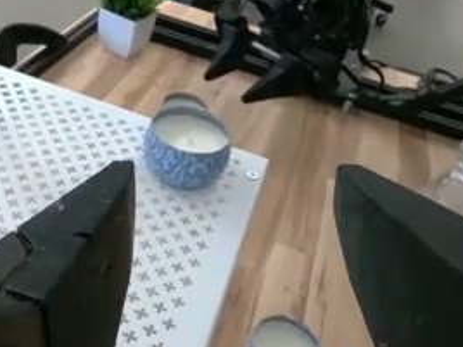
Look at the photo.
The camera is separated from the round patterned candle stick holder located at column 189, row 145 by 15.3 inches.
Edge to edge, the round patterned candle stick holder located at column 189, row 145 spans 2.5 inches.
